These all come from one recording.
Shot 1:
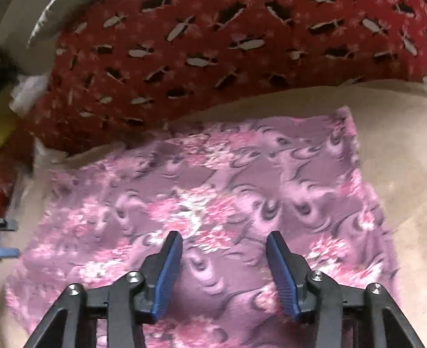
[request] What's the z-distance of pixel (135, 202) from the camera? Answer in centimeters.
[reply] 18.9 cm
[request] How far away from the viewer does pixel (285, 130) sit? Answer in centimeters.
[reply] 18.2 cm
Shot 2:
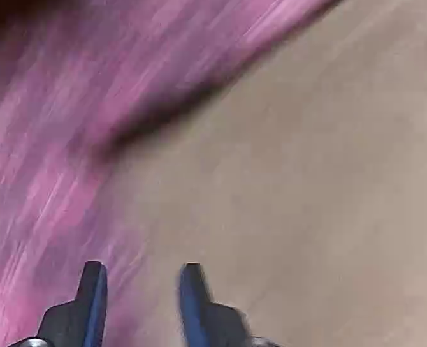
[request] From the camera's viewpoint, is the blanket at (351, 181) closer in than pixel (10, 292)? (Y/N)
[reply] Y
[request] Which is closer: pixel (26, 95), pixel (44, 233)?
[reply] pixel (44, 233)
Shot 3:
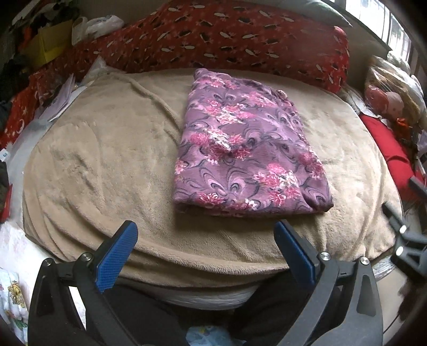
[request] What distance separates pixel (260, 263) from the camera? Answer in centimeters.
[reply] 17.3 cm
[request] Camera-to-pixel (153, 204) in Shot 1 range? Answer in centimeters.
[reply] 18.1 cm
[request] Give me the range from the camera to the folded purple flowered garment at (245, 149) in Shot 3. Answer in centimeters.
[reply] 21.8 cm
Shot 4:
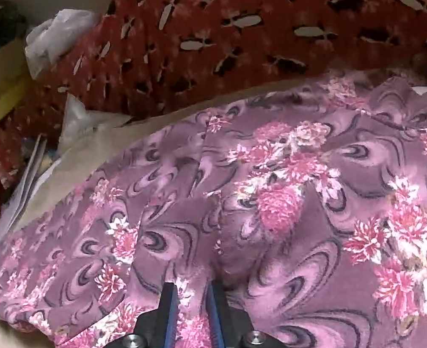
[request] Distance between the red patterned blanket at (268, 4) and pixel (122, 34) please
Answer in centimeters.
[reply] 22.6 cm
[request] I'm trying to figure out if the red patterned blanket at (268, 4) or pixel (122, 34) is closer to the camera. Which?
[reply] the red patterned blanket at (268, 4)
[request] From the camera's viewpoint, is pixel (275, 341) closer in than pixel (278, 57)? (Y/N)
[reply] Y
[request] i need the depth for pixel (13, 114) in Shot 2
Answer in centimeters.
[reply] 23.7 cm
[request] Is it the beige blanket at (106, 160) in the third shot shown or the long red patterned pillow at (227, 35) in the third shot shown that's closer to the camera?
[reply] the beige blanket
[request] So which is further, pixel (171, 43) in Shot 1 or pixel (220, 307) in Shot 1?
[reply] pixel (171, 43) in Shot 1
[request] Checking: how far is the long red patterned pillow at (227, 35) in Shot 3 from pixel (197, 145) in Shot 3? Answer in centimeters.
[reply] 47.8 cm
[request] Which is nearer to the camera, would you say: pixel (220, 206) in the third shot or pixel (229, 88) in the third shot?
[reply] pixel (220, 206) in the third shot
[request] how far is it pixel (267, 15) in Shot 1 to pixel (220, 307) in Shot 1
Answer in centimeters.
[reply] 34.0 cm
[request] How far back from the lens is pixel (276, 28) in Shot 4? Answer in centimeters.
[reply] 29.0 cm
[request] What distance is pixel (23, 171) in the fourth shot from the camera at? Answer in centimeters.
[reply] 57.2 cm
